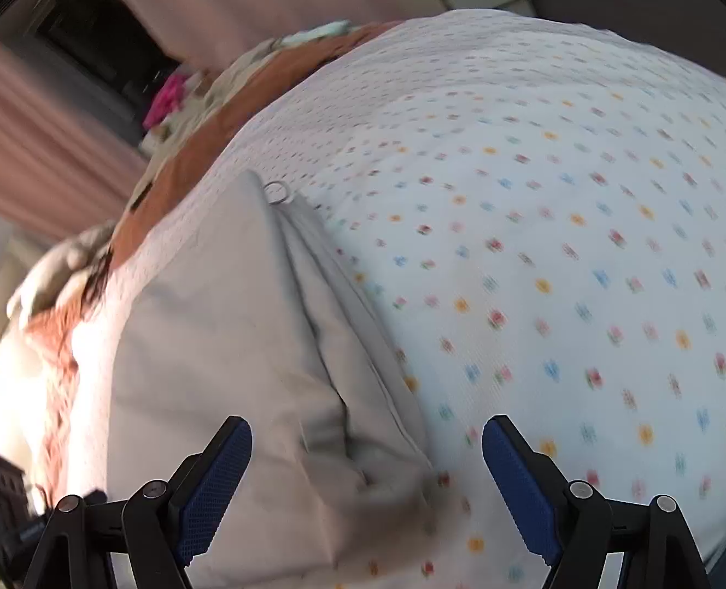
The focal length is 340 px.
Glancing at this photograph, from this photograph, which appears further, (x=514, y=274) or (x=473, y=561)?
(x=514, y=274)

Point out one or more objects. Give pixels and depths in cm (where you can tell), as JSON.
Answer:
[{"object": "bedspread", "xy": [579, 281], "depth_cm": 14.2}, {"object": "garment", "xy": [230, 348], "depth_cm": 21.9}, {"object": "small metal ring", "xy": [277, 190]}]

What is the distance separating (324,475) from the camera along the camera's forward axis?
12.5cm

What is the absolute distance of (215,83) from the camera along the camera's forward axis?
3.321ft

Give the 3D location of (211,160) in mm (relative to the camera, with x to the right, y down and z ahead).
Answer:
(-355, -325, 702)

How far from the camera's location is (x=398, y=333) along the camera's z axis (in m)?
0.19

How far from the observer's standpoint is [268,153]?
507mm

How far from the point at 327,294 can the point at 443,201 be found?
3.94 inches

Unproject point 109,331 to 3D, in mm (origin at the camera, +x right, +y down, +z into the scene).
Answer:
(-653, 76, 688)

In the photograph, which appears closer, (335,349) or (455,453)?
(455,453)

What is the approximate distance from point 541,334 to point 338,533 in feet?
0.42

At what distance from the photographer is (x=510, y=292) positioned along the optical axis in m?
0.16

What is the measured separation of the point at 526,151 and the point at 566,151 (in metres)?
0.03

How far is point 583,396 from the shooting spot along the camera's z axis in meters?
0.12

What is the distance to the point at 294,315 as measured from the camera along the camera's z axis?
193 mm

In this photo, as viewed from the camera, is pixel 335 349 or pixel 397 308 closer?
pixel 335 349

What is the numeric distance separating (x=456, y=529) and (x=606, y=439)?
76 millimetres

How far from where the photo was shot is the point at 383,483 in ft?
0.41
